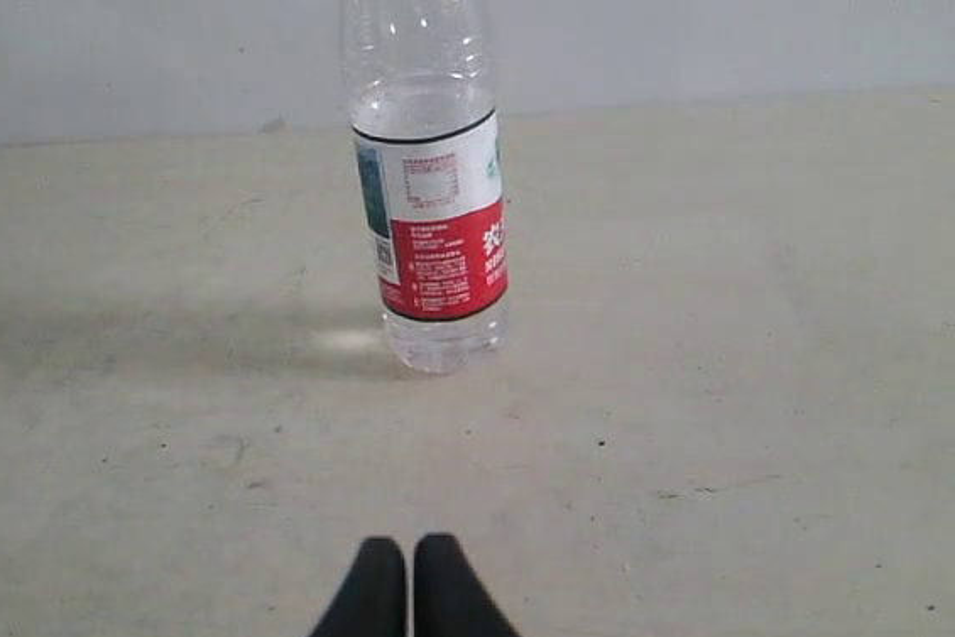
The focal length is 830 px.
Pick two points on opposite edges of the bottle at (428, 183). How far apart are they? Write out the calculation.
Real size ≈ 6.2 cm
Opposite edges: (363, 188), (501, 179)
Apparent size = sqrt((501 - 363)^2 + (188 - 179)^2) = 138 px
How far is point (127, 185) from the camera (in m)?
0.640
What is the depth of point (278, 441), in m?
0.388
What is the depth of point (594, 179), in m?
0.557
